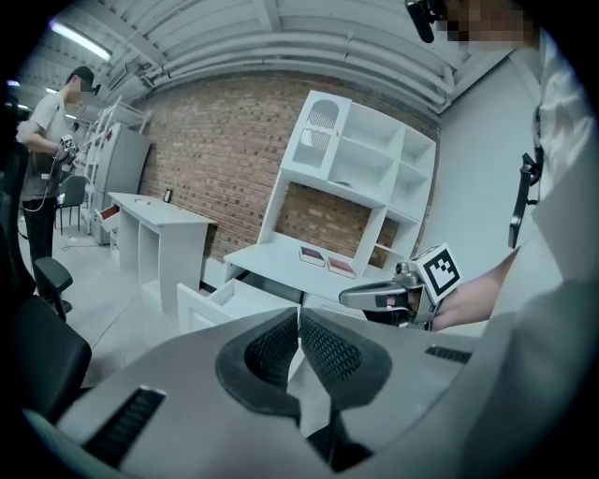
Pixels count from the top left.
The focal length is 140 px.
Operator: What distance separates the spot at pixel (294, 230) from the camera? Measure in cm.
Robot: It's about 117.3 centimeters away.
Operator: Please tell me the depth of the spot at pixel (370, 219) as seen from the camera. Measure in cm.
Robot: I'd estimate 99.7 centimeters.
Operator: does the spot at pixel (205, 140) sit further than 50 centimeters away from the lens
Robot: yes
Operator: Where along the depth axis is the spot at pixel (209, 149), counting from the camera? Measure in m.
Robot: Maybe 1.157 meters.
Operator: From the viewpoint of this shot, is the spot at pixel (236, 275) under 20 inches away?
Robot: no
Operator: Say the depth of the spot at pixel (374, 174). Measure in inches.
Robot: Maybe 39.4 inches.
